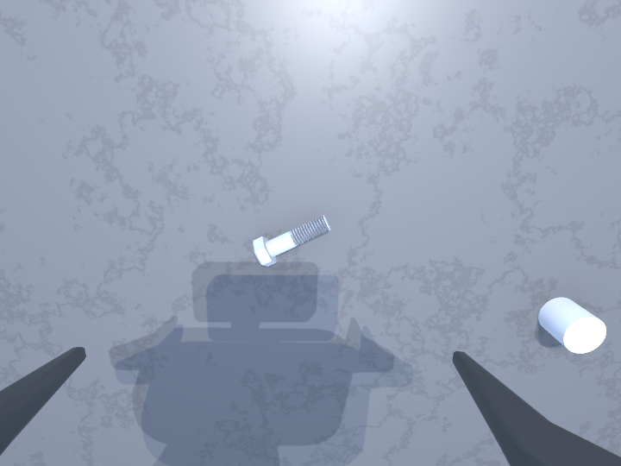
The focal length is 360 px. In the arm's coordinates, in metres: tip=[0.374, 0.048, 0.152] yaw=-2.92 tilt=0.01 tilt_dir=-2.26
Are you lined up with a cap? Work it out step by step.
Cap: at (572, 325)
Going straight down, the gripper lands at: (290, 227)
Error right in the picture: about 0.164 m
Error up in the picture: about -0.050 m
Picture right, in the arm's axes = (cos(yaw), sin(yaw)) = (cos(-2.92), sin(-2.92)) = (-0.976, -0.220)
Picture up, in the arm's axes = (-sin(yaw), cos(yaw)) = (0.220, -0.976)
Move = error right * picture right + error up * picture up = 0.164 * (-0.976, -0.220) + (-0.050) * (0.220, -0.976) = (-0.171, 0.013) m
New position = tip + move = (0.374, 0.048) + (-0.171, 0.013) = (0.203, 0.061) m
Distance to move = sqrt((-0.171)^2 + 0.013^2) = 0.171 m
Lined up (within 0.02 m)? 0.171 >= 0.02, so no
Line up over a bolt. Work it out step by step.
Bolt: at (287, 241)
Going straight down, the gripper lands at: (290, 227)
Error right in the picture: about 0.000 m
Error up in the picture: about -0.005 m
Picture right, in the arm's axes = (cos(yaw), sin(yaw)) = (cos(-2.92), sin(-2.92)) = (-0.976, -0.220)
Picture up, in the arm's axes = (-sin(yaw), cos(yaw)) = (0.220, -0.976)
Move = error right * picture right + error up * picture up = 0.000 * (-0.976, -0.220) + (-0.005) * (0.220, -0.976) = (-0.001, 0.005) m
New position = tip + move = (0.374, 0.048) + (-0.001, 0.005) = (0.373, 0.053) m
Distance to move = sqrt((-0.001)^2 + 0.005^2) = 0.005 m
Lined up to begin with (within 0.02 m)? 0.005 < 0.02, so yes
